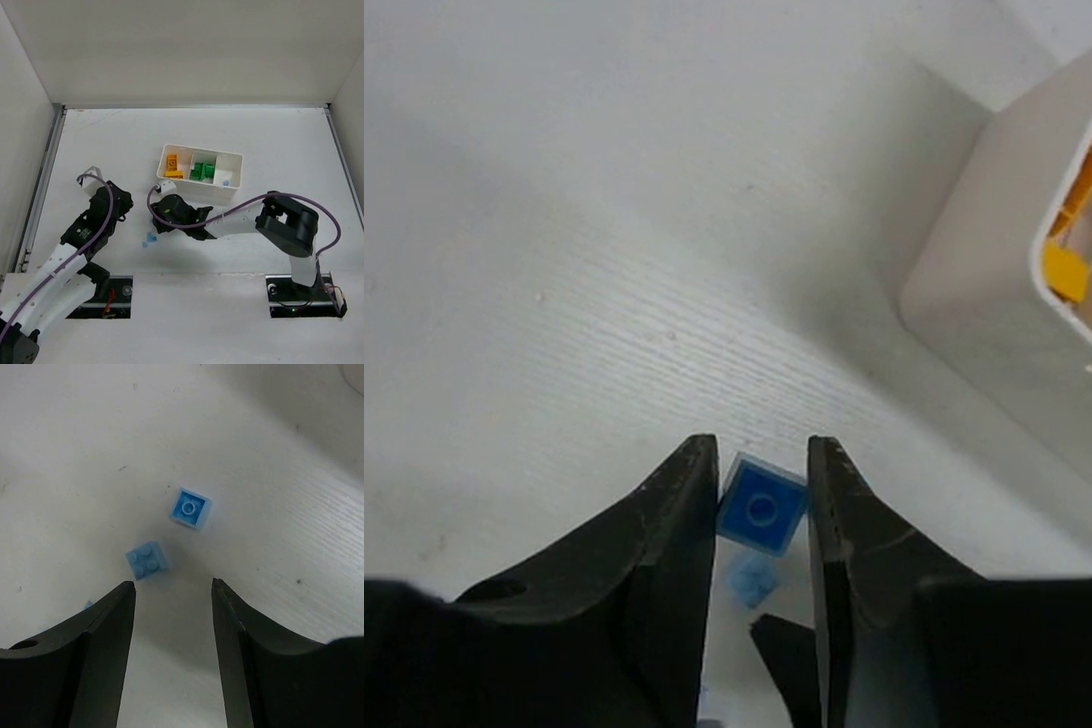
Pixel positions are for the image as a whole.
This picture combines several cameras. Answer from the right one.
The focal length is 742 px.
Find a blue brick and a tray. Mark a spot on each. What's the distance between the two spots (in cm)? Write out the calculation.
Blue brick: pixel (761, 505), depth ≈ 14.8 cm
Tray: pixel (1007, 287), depth ≈ 25.2 cm
Offset in the image plane ≈ 9.6 cm
Depth offset = 25.2 − 14.8 = 10.4 cm
Distance = √(offset in the image plane² + depth offset²) = √(9.6² + 10.4²) = 14.2 cm
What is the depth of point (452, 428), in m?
0.24
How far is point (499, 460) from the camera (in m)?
0.24
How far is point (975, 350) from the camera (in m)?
0.31
